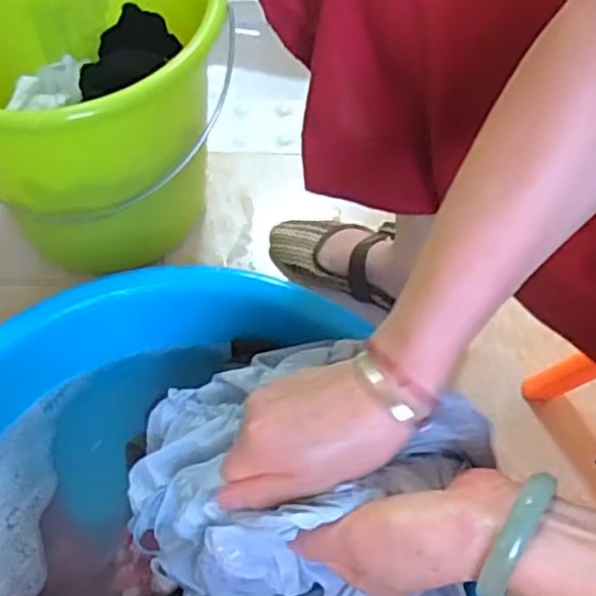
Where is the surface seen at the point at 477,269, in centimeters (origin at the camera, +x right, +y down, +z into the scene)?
(8.7, -1.4, 33.9)

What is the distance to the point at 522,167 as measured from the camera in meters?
0.324

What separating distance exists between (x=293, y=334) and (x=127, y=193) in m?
0.220

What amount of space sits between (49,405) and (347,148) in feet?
1.238

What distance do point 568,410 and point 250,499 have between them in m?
0.483

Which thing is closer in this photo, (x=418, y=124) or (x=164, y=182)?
(x=418, y=124)

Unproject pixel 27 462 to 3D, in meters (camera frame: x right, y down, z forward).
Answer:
(-0.255, 0.154, 0.639)

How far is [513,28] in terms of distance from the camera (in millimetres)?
448

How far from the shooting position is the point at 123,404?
67.9 centimetres

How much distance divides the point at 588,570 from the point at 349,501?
0.383 feet

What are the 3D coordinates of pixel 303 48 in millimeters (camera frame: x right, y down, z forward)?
(4, -197, 542)

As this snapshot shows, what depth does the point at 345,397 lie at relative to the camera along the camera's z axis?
37.3 cm

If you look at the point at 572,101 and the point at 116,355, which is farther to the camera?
the point at 116,355

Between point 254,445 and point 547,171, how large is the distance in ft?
0.662

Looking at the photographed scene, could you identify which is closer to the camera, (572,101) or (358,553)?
(572,101)

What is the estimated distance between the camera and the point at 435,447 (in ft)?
1.291

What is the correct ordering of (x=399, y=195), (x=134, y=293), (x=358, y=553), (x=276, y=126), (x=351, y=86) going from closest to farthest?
(x=358, y=553) → (x=351, y=86) → (x=399, y=195) → (x=134, y=293) → (x=276, y=126)

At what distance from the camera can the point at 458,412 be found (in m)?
0.401

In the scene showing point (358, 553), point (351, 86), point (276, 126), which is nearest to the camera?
point (358, 553)

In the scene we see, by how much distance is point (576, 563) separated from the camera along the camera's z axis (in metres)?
0.300

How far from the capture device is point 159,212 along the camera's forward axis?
752 millimetres

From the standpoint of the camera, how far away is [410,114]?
20.78 inches

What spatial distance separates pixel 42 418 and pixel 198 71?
14.11 inches
